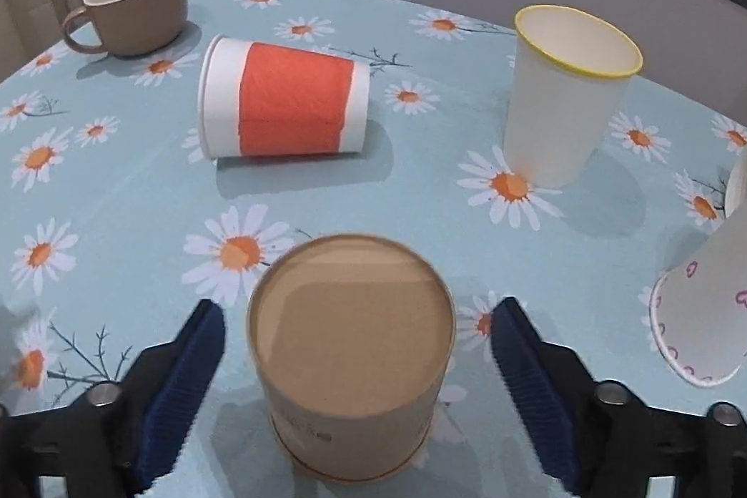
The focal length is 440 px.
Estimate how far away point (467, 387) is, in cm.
17.1
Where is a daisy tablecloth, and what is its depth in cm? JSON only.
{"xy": [425, 118], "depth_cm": 29.1}
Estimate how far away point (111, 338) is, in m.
0.187
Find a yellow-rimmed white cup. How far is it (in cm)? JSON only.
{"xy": [565, 93], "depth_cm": 19.3}
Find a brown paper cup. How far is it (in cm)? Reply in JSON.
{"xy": [354, 354], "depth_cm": 9.7}
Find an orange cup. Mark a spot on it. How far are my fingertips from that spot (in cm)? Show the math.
Where the fingertips would meet: at (355, 315), depth ≈ 12.9 cm
Orange cup: at (282, 100), depth ≈ 22.7 cm
Ahead = object depth − fingertip depth = 22.7 − 12.9 = 9.8 cm
Right of the fingertips ≈ -3.7 cm
Down from the fingertips ≈ -8.6 cm
Total distance = √(ahead² + right² + down²) = √(9.8² + (-3.7)² + (-8.6)²) = 13.6 cm
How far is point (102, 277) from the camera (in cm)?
21.1
